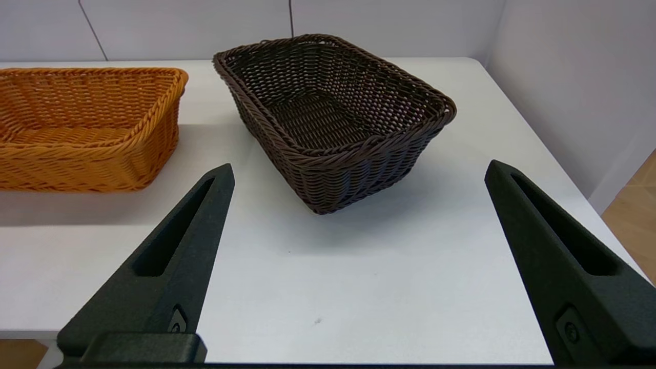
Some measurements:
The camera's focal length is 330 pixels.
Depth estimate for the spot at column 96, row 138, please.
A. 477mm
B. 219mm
A
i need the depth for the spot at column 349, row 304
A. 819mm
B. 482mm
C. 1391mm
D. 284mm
D
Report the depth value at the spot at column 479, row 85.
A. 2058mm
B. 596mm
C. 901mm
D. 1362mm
B
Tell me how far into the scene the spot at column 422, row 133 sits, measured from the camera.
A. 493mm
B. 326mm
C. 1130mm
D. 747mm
B
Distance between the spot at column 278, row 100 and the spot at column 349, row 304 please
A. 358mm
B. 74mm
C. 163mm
A
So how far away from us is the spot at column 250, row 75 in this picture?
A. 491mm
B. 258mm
A
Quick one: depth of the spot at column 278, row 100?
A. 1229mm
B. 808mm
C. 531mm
C
